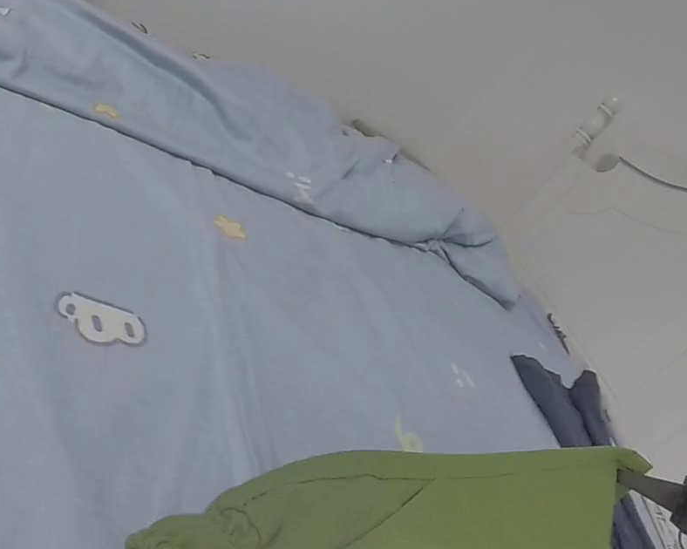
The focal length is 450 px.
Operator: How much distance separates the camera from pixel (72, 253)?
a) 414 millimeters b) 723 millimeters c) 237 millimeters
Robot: c
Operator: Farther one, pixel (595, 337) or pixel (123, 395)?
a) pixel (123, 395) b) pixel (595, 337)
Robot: b
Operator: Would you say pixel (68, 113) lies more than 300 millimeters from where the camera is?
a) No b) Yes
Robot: b
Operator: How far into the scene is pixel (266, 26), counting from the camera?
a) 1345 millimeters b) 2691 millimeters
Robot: a
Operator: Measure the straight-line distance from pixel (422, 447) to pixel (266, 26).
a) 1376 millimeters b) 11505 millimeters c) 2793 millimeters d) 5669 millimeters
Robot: a
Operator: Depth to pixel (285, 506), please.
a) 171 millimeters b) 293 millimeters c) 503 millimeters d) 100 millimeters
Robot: a
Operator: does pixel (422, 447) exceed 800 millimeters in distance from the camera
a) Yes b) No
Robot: b
